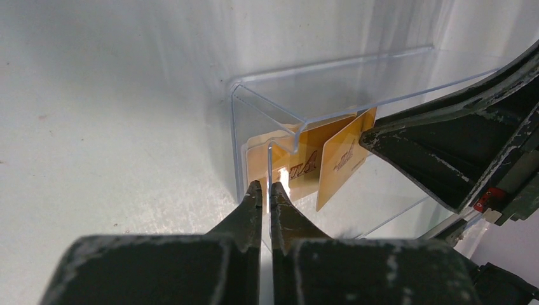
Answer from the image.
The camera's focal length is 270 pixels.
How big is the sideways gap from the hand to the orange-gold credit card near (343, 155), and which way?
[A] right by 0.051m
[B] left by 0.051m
[A]
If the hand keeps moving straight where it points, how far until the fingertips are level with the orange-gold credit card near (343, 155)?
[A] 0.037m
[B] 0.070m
[A]
